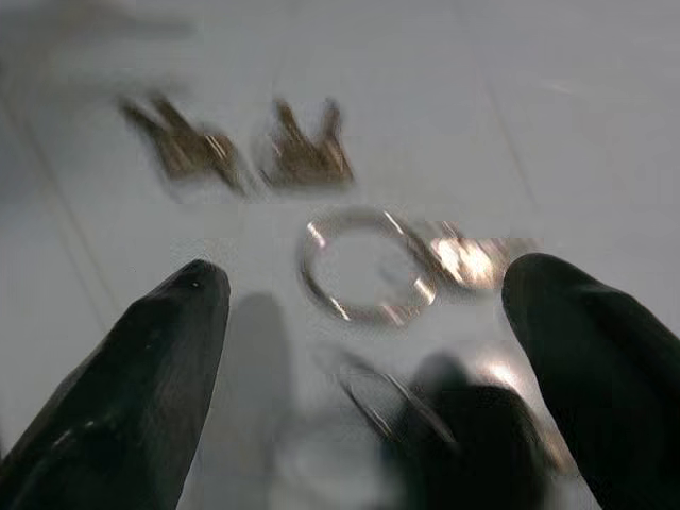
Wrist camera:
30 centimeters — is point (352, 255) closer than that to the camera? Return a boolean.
True

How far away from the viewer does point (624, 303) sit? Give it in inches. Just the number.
2.8

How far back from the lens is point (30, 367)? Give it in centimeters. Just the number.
10.9

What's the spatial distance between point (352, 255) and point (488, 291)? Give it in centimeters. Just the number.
4.6

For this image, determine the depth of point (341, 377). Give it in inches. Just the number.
4.6

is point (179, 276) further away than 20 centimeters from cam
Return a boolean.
False

